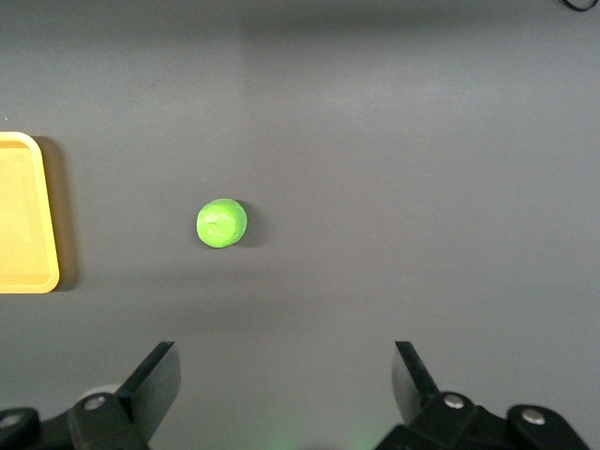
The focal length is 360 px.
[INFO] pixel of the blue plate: not in the image
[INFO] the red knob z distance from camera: not visible
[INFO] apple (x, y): (x=221, y=222)
